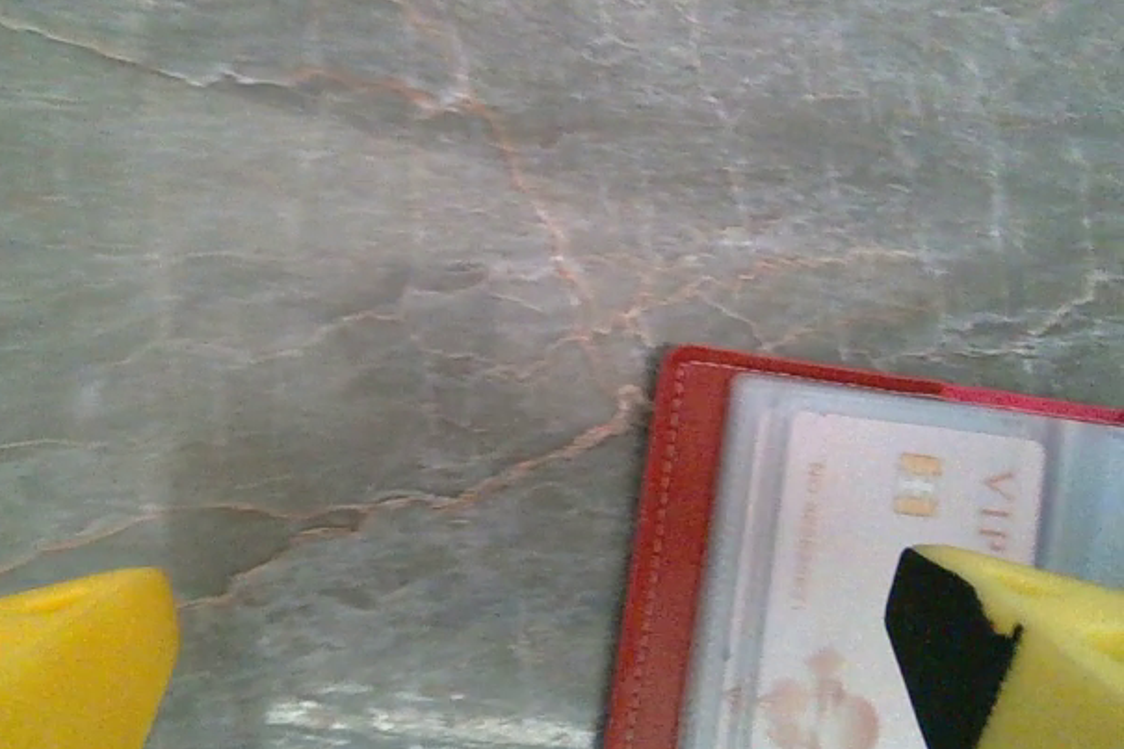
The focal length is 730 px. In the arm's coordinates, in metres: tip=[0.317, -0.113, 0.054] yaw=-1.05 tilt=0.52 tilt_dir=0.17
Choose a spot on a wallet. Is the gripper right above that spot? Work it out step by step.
Wallet: pixel (796, 474)
Spot straight below the gripper: (487, 508)
Offset right in the picture ≈ 0.062 m
Offset up in the picture ≈ 0.003 m
Picture right, in the arm's axes = (cos(yaw), sin(yaw)) = (cos(-1.05), sin(-1.05)) = (0.498, -0.867)
Picture up, in the arm's axes = (-sin(yaw), cos(yaw)) = (0.867, 0.498)
Move = offset right × picture right + offset up × picture up = 0.062 × (0.498, -0.867) + 0.003 × (0.867, 0.498) = (0.033, -0.052) m
Goal = tip + move = (0.317, -0.113) + (0.033, -0.052) = (0.350, -0.165) m
Length of the move = √(0.033² + (-0.052)²) = 0.062 m
Lined up (within 0.02 m)? 0.062 ≥ 0.02, so no
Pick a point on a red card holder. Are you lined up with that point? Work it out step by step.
Red card holder: pixel (675, 508)
Spot straight below the gripper: (487, 508)
Offset right in the picture ≈ 0.036 m
Offset up in the picture ≈ -0.002 m
Picture right, in the arm's axes = (cos(yaw), sin(yaw)) = (cos(-1.05), sin(-1.05)) = (0.498, -0.867)
Picture up, in the arm's axes = (-sin(yaw), cos(yaw)) = (0.867, 0.498)
Move = offset right × picture right + offset up × picture up = 0.036 × (0.498, -0.867) + (-0.002) × (0.867, 0.498) = (0.016, -0.032) m
Goal = tip + move = (0.317, -0.113) + (0.016, -0.032) = (0.333, -0.145) m
Length of the move = √(0.016² + (-0.032)²) = 0.036 m
Lined up (within 0.02 m)? 0.036 ≥ 0.02, so no
